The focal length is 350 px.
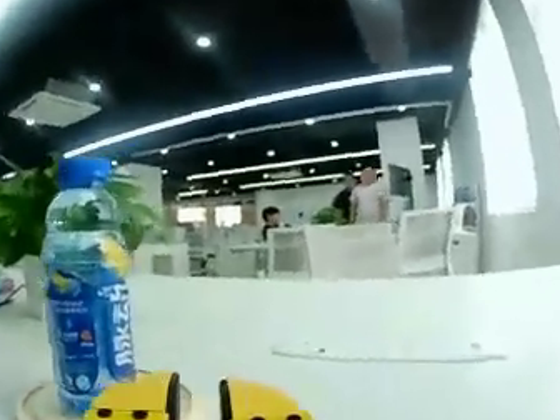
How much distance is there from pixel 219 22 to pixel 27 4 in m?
1.712

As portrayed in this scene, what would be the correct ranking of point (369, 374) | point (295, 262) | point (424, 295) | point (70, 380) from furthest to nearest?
point (295, 262)
point (424, 295)
point (369, 374)
point (70, 380)

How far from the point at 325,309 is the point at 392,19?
322.8 cm

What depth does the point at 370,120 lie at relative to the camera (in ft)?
18.091

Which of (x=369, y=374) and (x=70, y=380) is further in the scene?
(x=369, y=374)

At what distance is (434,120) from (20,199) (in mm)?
5998

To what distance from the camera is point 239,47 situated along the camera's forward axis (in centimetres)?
322.6

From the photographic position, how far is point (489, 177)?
356.4 centimetres

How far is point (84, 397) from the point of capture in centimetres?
20.9

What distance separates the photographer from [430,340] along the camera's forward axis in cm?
42.6

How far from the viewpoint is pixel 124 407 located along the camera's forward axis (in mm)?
76

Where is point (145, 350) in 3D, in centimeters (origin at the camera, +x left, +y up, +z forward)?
(17.7, -19.7, 43.3)

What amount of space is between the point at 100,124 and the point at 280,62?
2587mm

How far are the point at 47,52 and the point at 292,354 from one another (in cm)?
355.1

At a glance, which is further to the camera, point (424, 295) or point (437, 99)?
point (437, 99)

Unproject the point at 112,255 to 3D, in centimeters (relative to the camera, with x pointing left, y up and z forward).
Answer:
(12.0, -3.4, 23.3)

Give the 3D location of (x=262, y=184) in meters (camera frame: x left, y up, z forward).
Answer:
(0.259, 0.387, 5.299)

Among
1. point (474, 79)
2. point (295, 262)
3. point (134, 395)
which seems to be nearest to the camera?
point (134, 395)

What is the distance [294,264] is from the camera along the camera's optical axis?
222.5cm

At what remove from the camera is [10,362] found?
31.6 centimetres

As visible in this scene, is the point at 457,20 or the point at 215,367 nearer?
the point at 215,367

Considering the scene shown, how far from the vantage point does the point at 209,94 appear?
4.023 metres

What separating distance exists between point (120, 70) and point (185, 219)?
7.871 ft
